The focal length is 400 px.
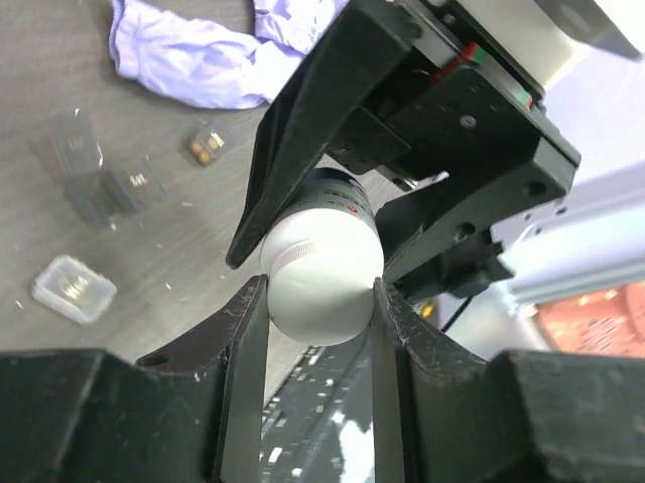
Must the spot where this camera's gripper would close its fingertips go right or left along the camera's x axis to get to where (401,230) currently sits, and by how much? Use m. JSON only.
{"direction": "right", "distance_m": 0.038}

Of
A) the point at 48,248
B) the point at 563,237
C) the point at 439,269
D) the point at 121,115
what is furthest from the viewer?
the point at 439,269

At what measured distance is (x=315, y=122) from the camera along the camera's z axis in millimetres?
143

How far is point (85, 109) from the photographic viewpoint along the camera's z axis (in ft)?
1.01

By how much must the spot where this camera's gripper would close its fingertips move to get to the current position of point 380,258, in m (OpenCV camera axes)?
(0.025, -0.011, 0.006)

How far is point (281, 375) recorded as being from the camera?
1.157 feet

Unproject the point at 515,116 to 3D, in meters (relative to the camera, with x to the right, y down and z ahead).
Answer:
(0.067, -0.044, 0.135)

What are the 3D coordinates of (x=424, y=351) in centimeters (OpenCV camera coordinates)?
(2.1, 2.2, 8.1)

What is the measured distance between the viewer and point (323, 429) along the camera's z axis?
36.2cm

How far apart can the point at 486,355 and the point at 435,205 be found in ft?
1.78

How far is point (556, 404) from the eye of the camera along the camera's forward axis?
0.119 feet

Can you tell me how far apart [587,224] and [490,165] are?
0.27m

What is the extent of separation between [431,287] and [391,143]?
32.3 centimetres

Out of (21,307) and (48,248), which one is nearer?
(21,307)

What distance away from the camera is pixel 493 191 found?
14.8 centimetres

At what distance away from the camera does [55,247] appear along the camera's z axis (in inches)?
10.33

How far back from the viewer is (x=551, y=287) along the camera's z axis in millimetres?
739

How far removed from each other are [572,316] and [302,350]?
65.2 centimetres

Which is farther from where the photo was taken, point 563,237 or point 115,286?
point 563,237

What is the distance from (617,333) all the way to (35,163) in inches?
36.26

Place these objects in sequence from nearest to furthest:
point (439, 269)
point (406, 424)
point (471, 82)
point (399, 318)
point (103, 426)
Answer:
point (103, 426) → point (406, 424) → point (399, 318) → point (471, 82) → point (439, 269)

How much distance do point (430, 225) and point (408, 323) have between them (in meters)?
0.07

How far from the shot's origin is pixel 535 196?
14.4 cm

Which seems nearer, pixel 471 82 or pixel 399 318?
pixel 399 318

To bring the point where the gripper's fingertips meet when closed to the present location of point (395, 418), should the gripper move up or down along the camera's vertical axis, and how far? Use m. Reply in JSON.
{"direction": "down", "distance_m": 0.022}

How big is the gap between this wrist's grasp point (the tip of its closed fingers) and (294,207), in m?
0.03

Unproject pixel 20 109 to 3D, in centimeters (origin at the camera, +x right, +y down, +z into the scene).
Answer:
(-21.3, -9.5, 27.6)
